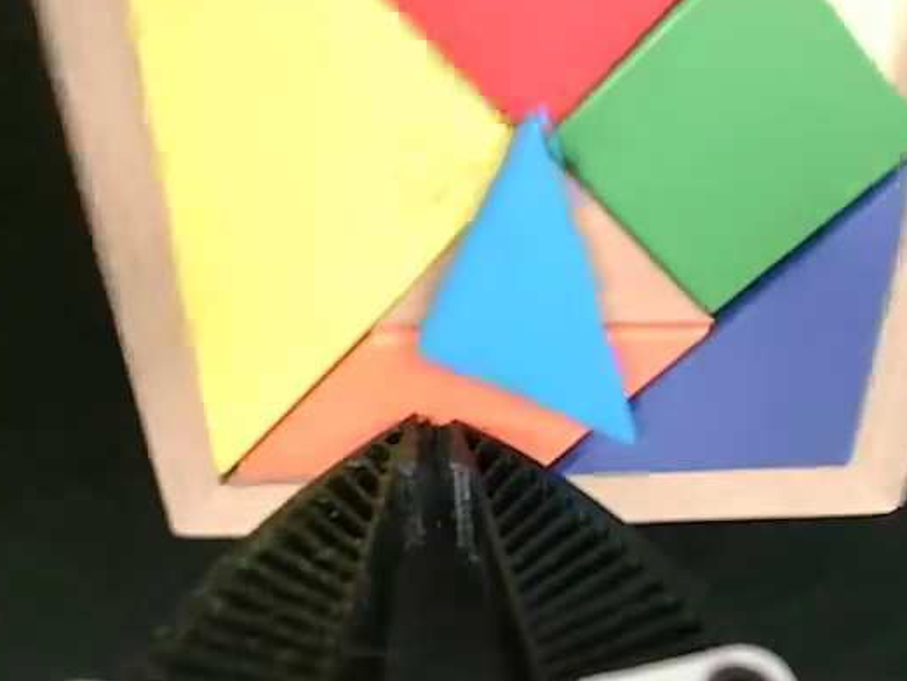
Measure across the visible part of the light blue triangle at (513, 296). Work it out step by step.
Actual span ~ 2.6 cm
Edges: (419, 321), (595, 275)
Span in pixels = sqrt((595 - 419)**2 + (321 - 275)**2) = 182 px
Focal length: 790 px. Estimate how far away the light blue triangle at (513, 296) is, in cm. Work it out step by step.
Depth = focal length * actual span / span in pixels = 790 * 2.6 / 182 = 11.3 cm
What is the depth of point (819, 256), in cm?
11.1
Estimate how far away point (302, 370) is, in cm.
11.8
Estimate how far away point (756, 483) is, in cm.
13.1
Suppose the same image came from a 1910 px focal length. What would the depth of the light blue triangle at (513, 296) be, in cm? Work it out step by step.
Depth = focal length * actual span / span in pixels = 1910 * 2.6 / 182 = 27.3 cm
